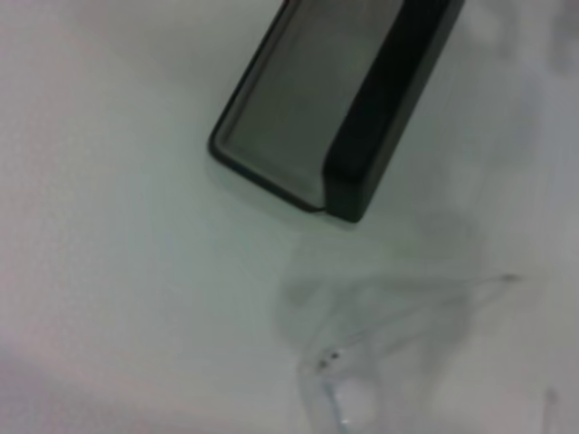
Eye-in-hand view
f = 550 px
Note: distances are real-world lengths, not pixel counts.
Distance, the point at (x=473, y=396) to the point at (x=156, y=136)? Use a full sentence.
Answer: The point at (x=156, y=136) lies at a distance from the point at (x=473, y=396) of about 179 mm.
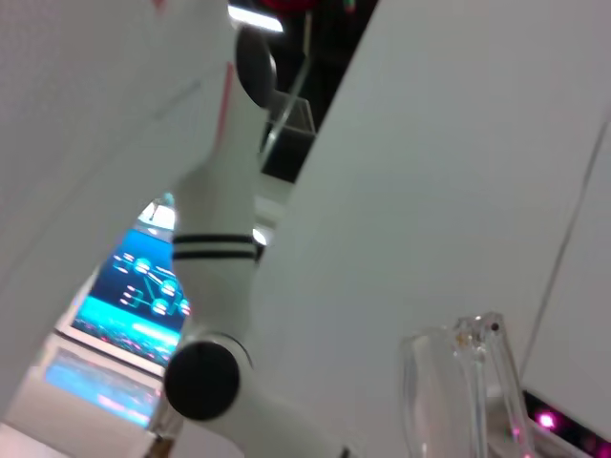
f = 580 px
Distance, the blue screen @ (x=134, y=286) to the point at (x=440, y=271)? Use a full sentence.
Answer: The point at (x=440, y=271) lies at a distance from the blue screen @ (x=134, y=286) of about 4754 mm.
